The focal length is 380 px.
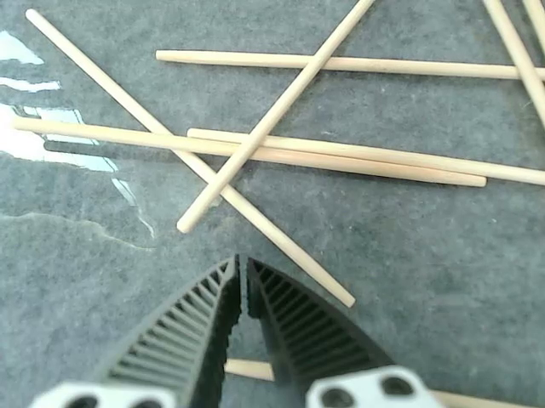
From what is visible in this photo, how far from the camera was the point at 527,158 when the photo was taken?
0.538ft

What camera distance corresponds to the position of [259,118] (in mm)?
170

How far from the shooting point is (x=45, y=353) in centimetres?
14.4

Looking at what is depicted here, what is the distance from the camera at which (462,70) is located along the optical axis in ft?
0.570

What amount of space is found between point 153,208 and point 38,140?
2.38 inches

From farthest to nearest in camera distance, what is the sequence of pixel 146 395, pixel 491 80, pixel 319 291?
pixel 491 80
pixel 319 291
pixel 146 395

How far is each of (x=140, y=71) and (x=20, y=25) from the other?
66 millimetres

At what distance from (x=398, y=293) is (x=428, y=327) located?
16 millimetres

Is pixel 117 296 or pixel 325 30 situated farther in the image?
pixel 325 30

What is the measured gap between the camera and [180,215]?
158 mm

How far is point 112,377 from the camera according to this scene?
0.077 m

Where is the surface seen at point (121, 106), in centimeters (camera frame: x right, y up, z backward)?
(-6.7, 4.3, -17.1)

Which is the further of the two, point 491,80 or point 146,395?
point 491,80

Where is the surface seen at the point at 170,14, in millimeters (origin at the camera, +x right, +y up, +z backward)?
(-48, 91, -184)

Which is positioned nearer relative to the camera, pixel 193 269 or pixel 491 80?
pixel 193 269

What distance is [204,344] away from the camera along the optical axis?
8.6cm

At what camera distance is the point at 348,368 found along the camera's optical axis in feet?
0.258

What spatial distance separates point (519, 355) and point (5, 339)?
7.59 inches

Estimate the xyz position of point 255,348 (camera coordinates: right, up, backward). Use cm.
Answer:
(-0.6, -5.4, -14.4)

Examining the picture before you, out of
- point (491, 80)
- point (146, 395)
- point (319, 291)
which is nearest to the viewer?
point (146, 395)

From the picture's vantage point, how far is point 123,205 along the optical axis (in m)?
0.159

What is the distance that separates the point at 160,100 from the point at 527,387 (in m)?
0.186

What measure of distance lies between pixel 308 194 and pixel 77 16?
0.460 ft
